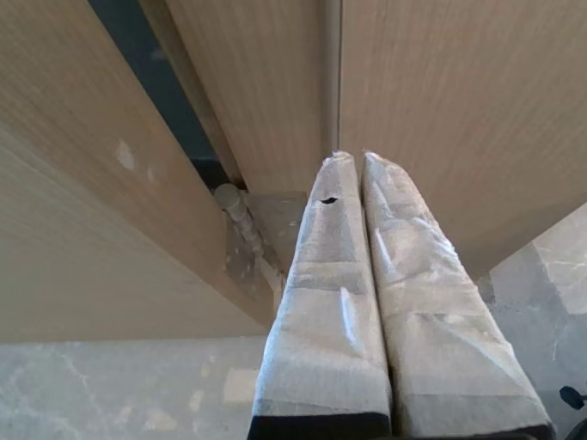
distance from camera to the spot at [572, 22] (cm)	18
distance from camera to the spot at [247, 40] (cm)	22
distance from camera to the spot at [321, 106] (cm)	26
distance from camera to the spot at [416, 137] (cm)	27
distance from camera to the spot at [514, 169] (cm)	31
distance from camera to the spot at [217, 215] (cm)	36
